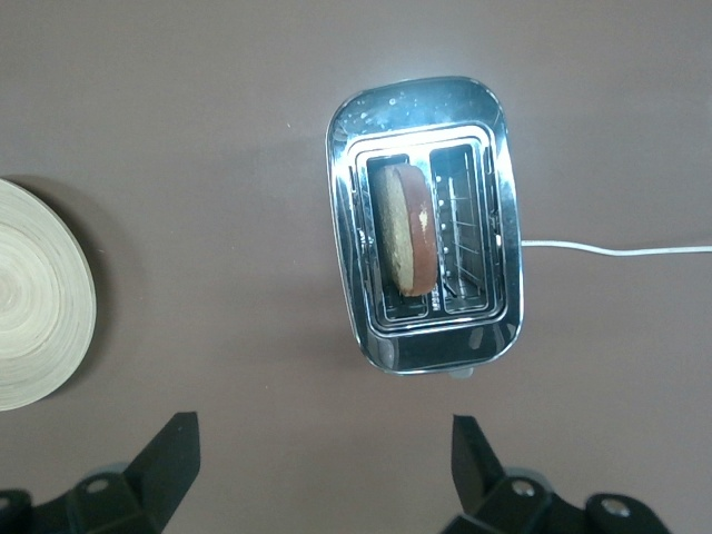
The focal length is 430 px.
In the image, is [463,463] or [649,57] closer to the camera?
[463,463]

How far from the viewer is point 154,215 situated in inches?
21.60

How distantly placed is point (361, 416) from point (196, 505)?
0.893 feet

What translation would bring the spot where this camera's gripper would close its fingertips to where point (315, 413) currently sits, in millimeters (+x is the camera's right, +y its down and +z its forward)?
(-48, 137, 420)

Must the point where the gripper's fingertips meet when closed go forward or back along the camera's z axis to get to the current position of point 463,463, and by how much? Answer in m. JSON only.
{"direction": "back", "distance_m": 0.031}

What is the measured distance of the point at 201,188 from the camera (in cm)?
54.2

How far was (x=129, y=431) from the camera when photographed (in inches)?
23.35

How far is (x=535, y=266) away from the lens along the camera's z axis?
54.9 cm

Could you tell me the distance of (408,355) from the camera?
0.377 meters

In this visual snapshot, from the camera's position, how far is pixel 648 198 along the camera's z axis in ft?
1.751

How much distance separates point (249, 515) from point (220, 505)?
4.3 centimetres

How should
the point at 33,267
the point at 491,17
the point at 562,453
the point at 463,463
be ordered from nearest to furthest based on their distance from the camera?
1. the point at 463,463
2. the point at 491,17
3. the point at 33,267
4. the point at 562,453

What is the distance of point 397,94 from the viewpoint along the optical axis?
1.137 ft

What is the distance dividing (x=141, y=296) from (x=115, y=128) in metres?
0.215

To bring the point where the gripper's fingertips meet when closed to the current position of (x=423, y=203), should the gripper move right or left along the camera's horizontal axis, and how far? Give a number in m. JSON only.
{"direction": "right", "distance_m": 0.057}

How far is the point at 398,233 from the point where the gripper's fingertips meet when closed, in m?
0.206

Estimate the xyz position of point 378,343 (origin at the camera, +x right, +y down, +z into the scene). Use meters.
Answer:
(0.017, 0.065, 0.376)

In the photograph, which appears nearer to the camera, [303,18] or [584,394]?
[303,18]

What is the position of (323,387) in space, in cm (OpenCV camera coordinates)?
(-4.8, 16.0, 57.8)

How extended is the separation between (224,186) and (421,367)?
336 mm

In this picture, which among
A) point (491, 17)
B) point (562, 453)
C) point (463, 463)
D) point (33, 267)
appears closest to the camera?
point (463, 463)

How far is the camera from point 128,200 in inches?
21.53

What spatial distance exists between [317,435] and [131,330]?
287 mm

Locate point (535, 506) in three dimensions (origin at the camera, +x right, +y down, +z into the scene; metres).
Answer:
(0.041, 0.055, 0.098)

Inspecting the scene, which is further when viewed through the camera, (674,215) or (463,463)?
(674,215)

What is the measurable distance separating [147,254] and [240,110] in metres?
0.220

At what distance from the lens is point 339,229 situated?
1.201 ft
